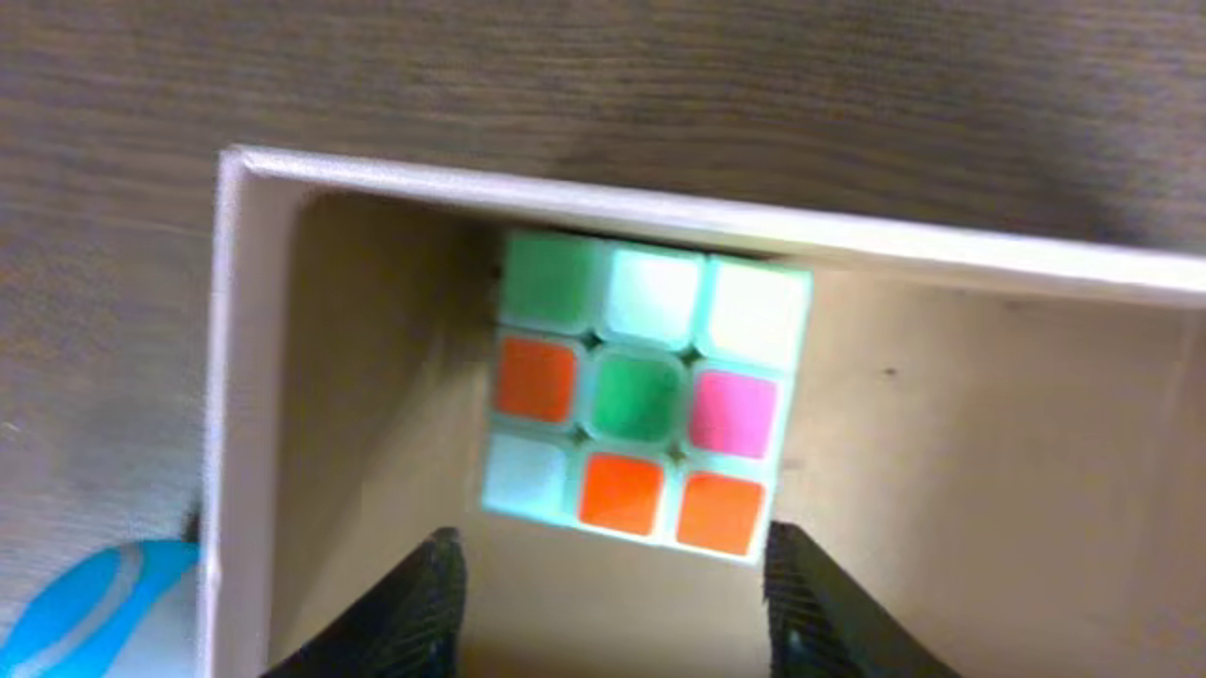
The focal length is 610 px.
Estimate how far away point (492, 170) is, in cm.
17.4
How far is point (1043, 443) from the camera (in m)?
0.161
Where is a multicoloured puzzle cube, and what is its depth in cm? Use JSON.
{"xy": [651, 332], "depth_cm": 11.3}
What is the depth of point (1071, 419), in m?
0.159
